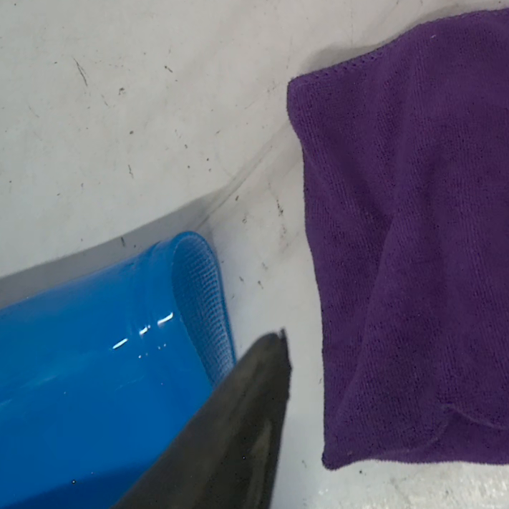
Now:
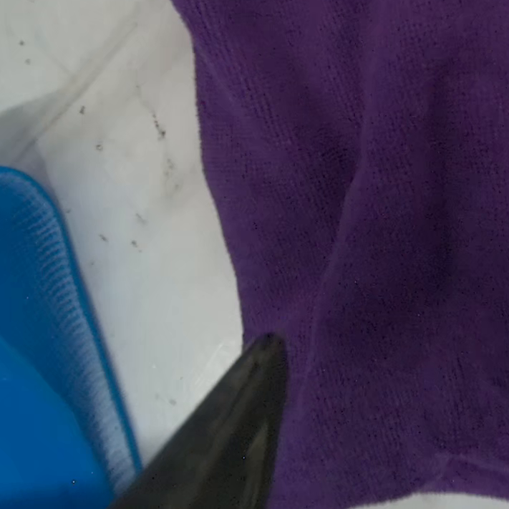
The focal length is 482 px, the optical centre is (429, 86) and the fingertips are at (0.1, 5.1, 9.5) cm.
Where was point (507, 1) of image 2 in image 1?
[466, 127]
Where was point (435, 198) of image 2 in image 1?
[433, 240]
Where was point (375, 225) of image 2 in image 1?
[400, 259]
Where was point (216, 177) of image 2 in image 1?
[313, 233]
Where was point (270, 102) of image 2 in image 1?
[345, 187]
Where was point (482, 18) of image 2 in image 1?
[453, 136]
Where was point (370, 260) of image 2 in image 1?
[398, 282]
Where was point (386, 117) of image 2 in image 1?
[407, 192]
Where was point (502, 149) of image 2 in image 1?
[468, 209]
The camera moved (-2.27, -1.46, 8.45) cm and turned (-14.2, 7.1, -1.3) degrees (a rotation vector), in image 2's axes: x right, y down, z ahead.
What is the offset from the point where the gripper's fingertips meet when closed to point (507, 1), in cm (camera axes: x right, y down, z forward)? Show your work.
Same point in image 1: (466, 127)
Lens distortion: small
With the camera's turn undone = (466, 127) rotated by (14.2, -7.1, 1.3) degrees = (406, 7)
Shift in x = 406 − 507 = -101 px
Pixels from centre = 406 − 429 = -23 px
Depth = (focal length × move right − pixels from centre × move ahead) / shift = (482 × (-2.27) − (-23) × 8.45) / (-101) = (-1094.14 − (-194.35)) / (-101) = -899.79 / (-101) = 8.9 cm
Right of the camera = (x − centre x) × depth / focal length = (507 − 429) × 8.9 / 482 = 1.4 cm
Down from the camera = (y − centre y) × depth / focal length = (1 − 86) × 8.9 / 482 = -1.6 cm
Offset = (right, down, depth) − fingertips = (1.4, -1.6, 8.9) − (0.1, 5.1, 9.5) = (1.3, -6.7, -0.6) cm
Would the fingertips close on that exact spot? no
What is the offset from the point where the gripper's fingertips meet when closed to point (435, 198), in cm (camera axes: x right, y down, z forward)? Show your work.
Same point in image 1: (433, 240)
Lens distortion: small, but non-square pixels can throw off triangulation
Depth ≈ 10.0 cm
Right of the camera = (x − centre x) × depth / focal length = (435 − 429) × 10.0 / 482 = 0.1 cm
Down from the camera = (y − centre y) × depth / focal length = (198 − 86) × 10.0 / 482 = 2.3 cm
Offset = (right, down, depth) − fingertips = (0.1, 2.3, 10.0) − (0.1, 5.1, 9.5) = (0.0, -2.8, 0.5) cm
Would the fingertips close on that exact spot? no
